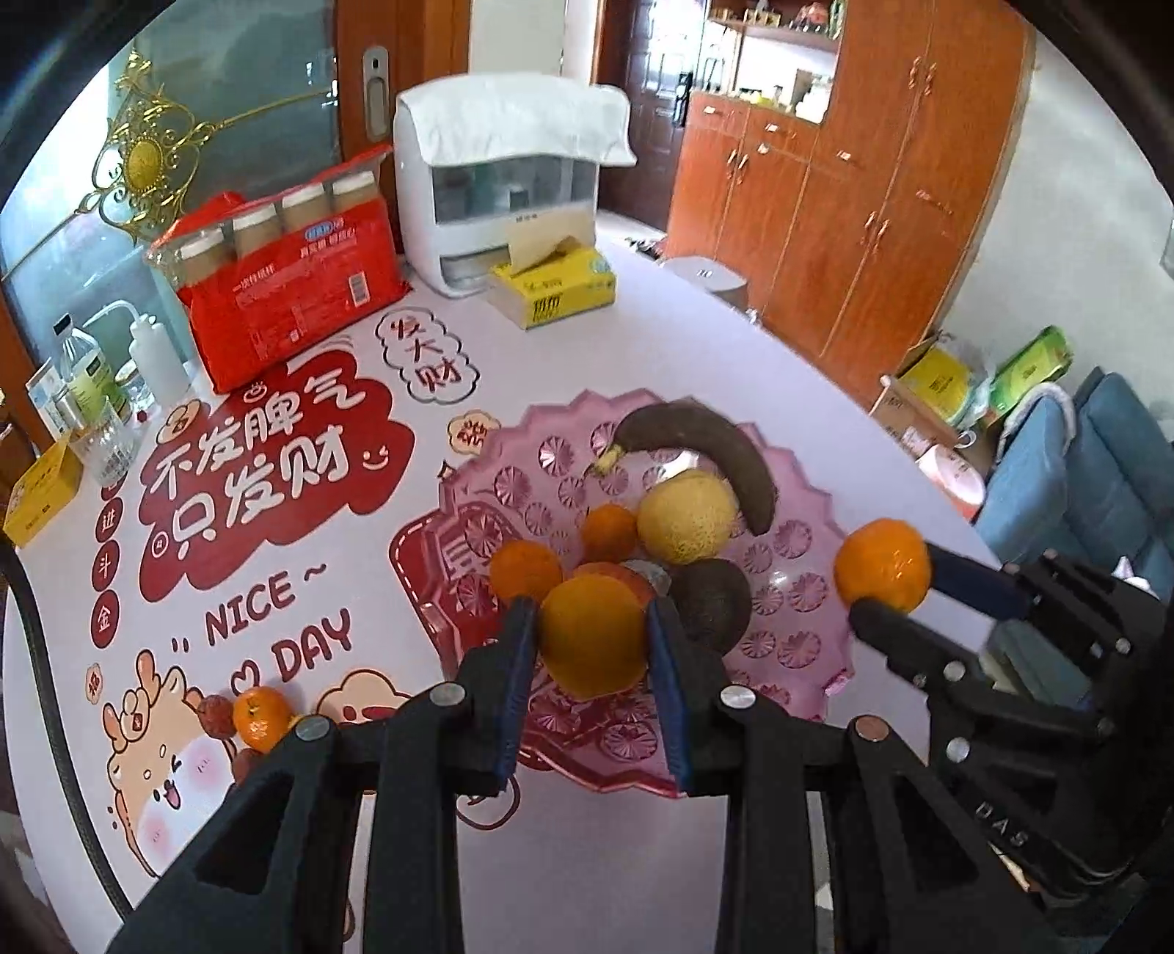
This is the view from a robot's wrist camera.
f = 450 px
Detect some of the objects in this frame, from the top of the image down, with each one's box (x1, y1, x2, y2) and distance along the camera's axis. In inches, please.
- red cup package: [149, 147, 409, 393]; 14.3 in
- yellow tissue box: [487, 243, 616, 329]; 19.5 in
- yellow tissue box: [900, 346, 971, 423]; 49.7 in
- pink plastic fruit tray: [390, 390, 852, 796]; 12.6 in
- dark brown banana: [591, 401, 776, 536]; 12.3 in
- dark avocado: [668, 558, 752, 655]; 10.1 in

